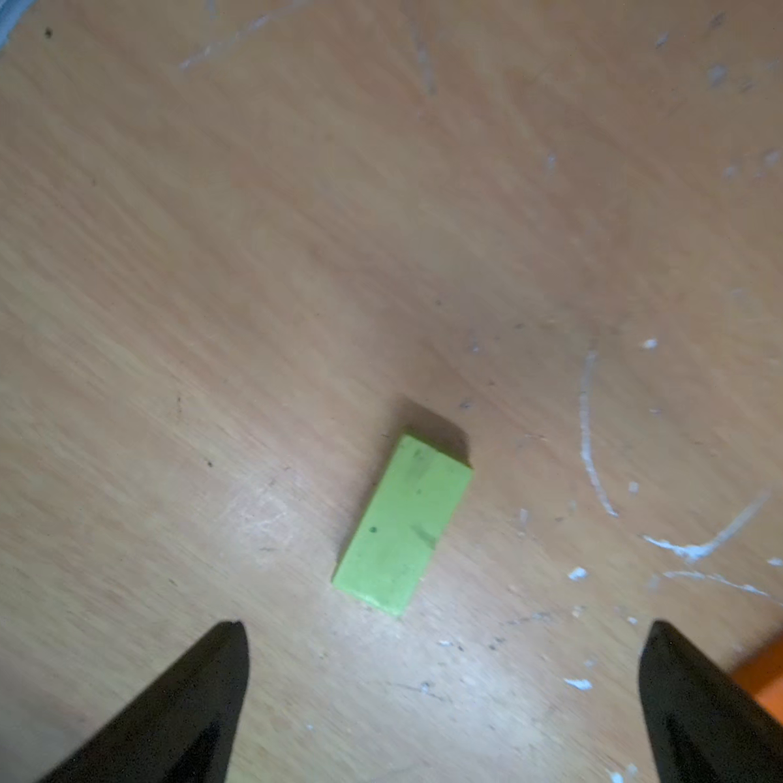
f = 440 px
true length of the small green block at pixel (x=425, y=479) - 6cm
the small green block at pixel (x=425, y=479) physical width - 3cm
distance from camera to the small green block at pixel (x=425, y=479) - 17cm
